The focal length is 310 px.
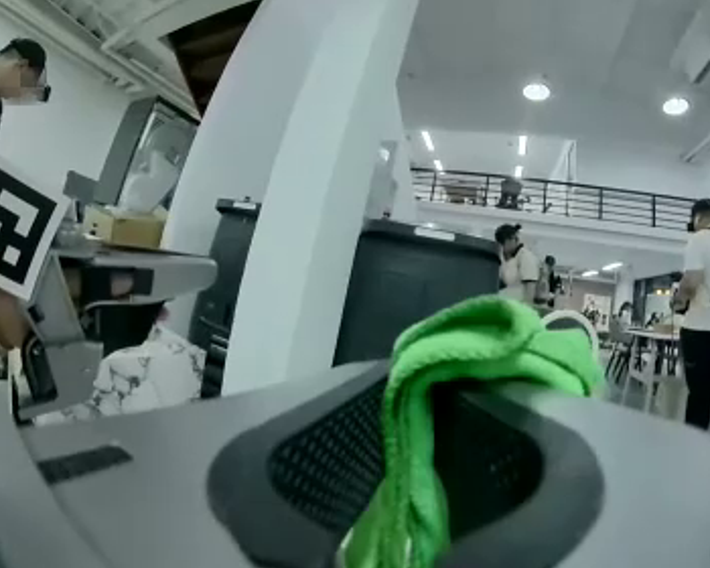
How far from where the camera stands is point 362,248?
41.06 inches

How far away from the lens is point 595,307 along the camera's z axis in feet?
16.627

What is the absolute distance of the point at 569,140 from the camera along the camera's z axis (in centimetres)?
483.2

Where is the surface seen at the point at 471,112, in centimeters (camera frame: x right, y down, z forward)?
(227.3, -341.9, 518.8)

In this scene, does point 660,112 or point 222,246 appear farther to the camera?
point 660,112

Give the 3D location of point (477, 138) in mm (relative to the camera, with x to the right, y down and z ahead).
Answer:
(2517, -3005, 5549)

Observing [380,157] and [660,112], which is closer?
[380,157]

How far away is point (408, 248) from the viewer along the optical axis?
993 mm

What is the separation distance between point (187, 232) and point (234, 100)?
2.294ft

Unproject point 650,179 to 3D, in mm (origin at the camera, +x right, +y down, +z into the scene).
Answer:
(5601, -1766, 3948)

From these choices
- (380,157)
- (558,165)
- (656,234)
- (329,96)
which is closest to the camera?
(329,96)

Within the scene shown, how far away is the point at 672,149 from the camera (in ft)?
12.111

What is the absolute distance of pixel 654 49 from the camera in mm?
2257

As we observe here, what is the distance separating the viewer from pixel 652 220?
3894 millimetres

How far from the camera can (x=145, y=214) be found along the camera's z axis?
178.7 centimetres

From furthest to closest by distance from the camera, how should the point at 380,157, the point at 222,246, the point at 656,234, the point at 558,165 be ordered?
the point at 558,165
the point at 656,234
the point at 380,157
the point at 222,246

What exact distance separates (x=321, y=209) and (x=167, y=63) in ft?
10.339

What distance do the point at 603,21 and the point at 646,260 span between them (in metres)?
4.484

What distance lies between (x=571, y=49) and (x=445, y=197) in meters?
3.598

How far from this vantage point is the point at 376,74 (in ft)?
2.720

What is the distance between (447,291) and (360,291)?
28.7 cm

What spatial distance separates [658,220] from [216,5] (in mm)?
6981

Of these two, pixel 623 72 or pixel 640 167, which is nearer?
pixel 623 72
